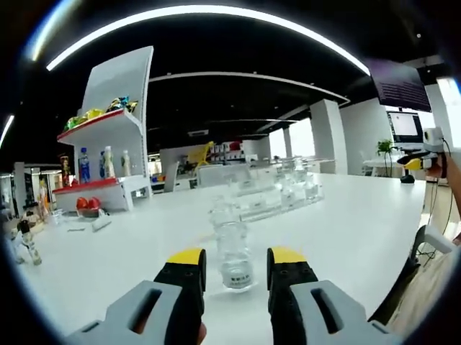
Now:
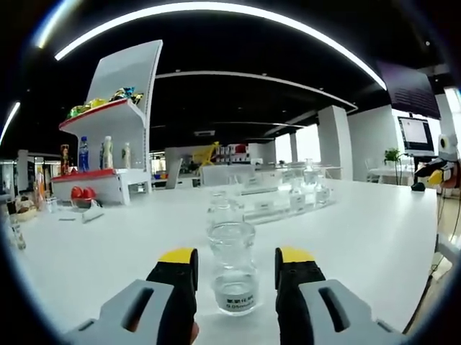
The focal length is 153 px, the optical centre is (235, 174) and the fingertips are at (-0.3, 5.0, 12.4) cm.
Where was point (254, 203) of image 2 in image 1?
[248, 203]
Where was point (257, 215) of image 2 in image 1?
[252, 214]
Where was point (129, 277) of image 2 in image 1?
[137, 277]
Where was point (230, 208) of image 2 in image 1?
[228, 211]
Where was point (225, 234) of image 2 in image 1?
[225, 230]
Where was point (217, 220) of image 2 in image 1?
[217, 221]
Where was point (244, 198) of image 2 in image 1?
[239, 199]
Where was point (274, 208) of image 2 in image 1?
[266, 206]
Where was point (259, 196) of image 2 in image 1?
[253, 196]
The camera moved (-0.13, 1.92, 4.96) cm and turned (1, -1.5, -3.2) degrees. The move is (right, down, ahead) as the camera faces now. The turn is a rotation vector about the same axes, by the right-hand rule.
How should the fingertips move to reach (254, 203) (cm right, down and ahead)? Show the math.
Same point in image 1: (248, 203)
Lens distortion: small
With the camera's turn undone = (248, 203) rotated by (-1, 1.5, 3.2) degrees = (250, 207)
Parallax in x = 250 - 254 = -4 px, too small to triangulate
Depth by eye ≈ 35.9 cm
Right of the camera ≈ 4.6 cm
Down from the camera ≈ 6.9 cm
From the fingertips = (right, down, depth) - fingertips = (4.6, 6.9, 35.9) - (-0.3, 5.0, 12.4) = (4.9, 1.9, 23.5) cm
Between the fingers? no
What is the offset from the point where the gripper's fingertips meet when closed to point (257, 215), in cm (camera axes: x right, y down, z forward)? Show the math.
Same point in image 1: (252, 214)
Lens distortion: small
With the camera's turn undone = (252, 214) rotated by (-1, 1.5, 3.2) degrees = (254, 218)
Parallax in x = 254 - 257 = -3 px, too small to triangulate
Depth by eye ≈ 35.4 cm
Right of the camera ≈ 5.3 cm
Down from the camera ≈ 9.8 cm
From the fingertips = (right, down, depth) - fingertips = (5.3, 9.8, 35.4) - (-0.3, 5.0, 12.4) = (5.6, 4.8, 23.0) cm
Between the fingers? no
